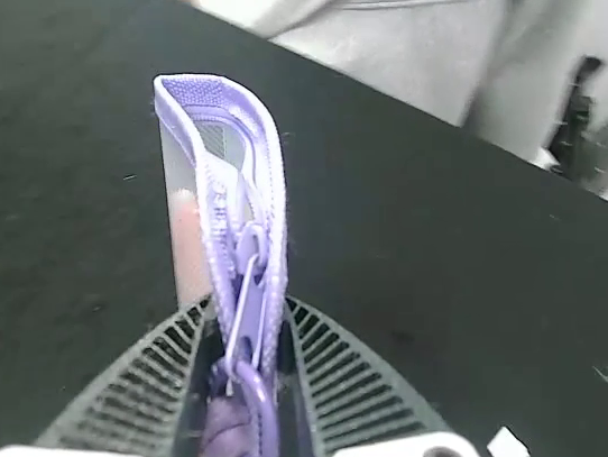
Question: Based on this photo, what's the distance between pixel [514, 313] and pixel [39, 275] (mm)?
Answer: about 335 millimeters

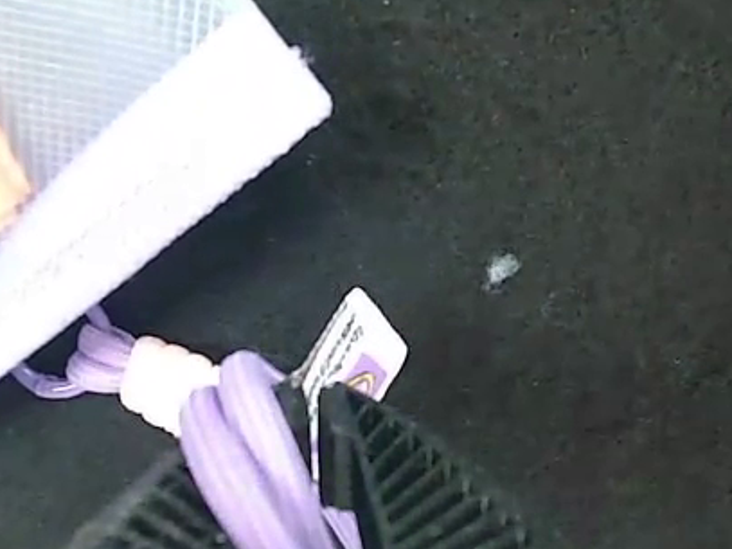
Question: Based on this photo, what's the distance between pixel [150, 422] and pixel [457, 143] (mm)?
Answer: about 88 millimeters

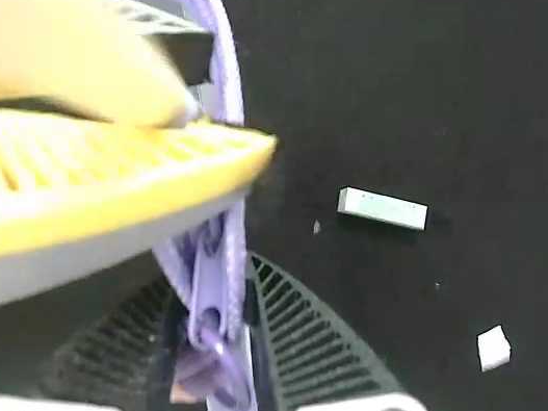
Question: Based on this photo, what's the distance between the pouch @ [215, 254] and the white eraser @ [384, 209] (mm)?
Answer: about 234 millimeters

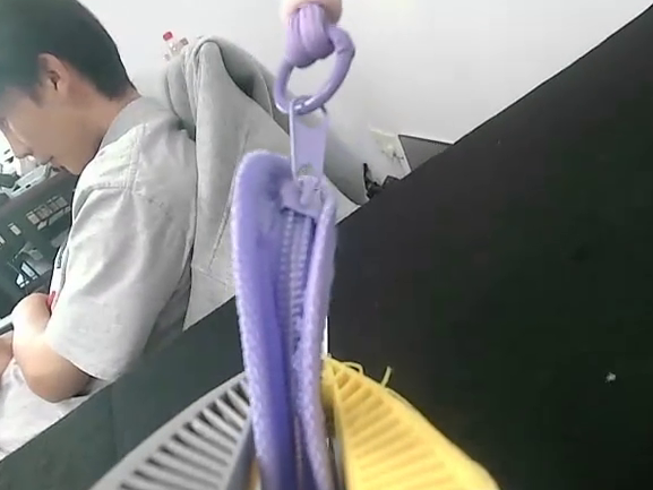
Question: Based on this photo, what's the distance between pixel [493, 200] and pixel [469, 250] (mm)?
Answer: about 59 millimeters

